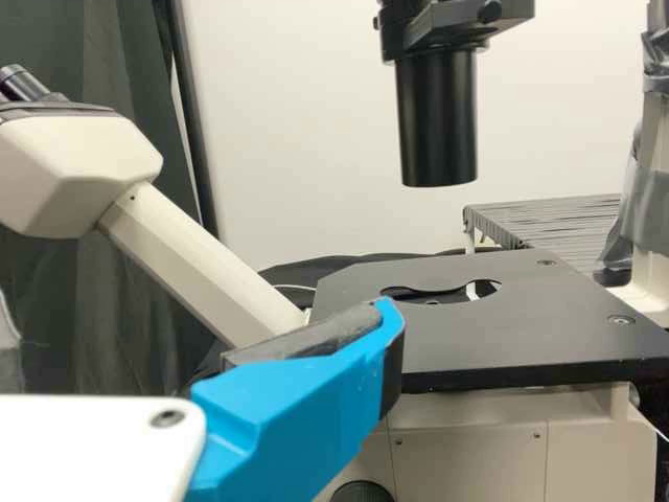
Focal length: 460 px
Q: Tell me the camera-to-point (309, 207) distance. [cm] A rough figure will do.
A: I'd say 118 cm.
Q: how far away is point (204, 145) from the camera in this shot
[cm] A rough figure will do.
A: Looks like 117 cm.
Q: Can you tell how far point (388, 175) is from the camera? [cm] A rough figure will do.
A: Around 114 cm.
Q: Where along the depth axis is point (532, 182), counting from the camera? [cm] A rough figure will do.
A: I'd say 110 cm.
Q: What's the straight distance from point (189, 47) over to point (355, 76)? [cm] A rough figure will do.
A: Around 41 cm.
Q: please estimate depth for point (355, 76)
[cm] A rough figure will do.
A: Depth: 109 cm.
